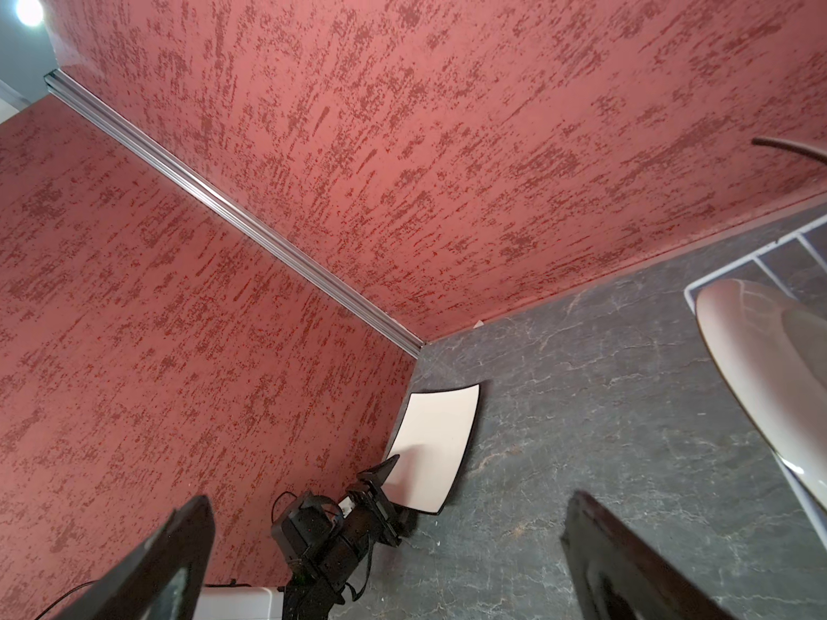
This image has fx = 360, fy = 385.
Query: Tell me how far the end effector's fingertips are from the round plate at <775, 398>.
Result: 20.0 centimetres
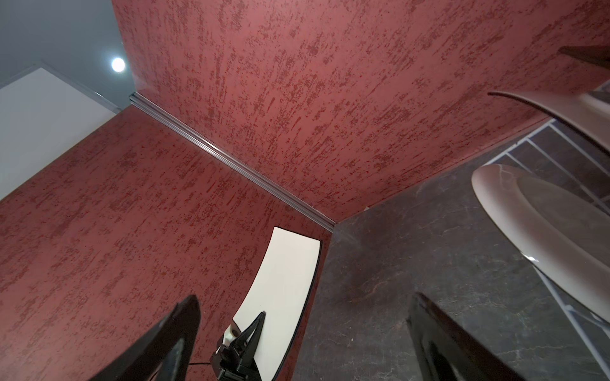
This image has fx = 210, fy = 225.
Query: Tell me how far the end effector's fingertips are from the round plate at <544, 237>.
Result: 22.3 centimetres
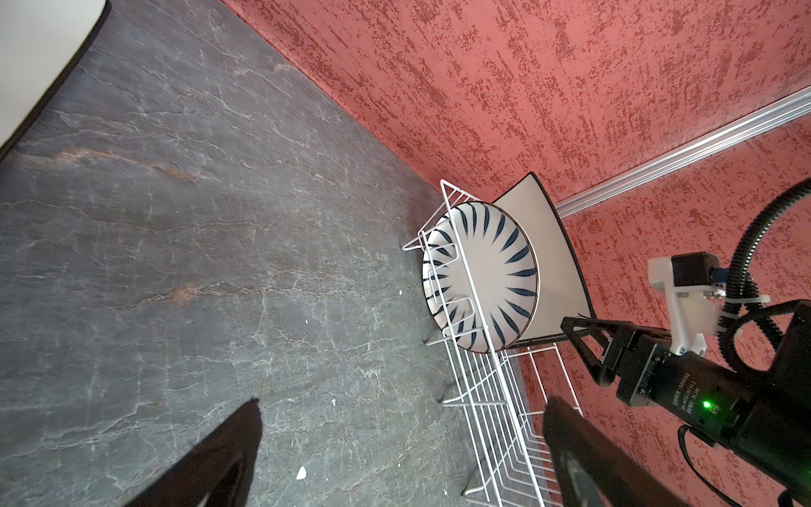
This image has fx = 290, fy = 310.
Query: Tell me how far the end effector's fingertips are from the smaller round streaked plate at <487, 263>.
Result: 32.8 centimetres
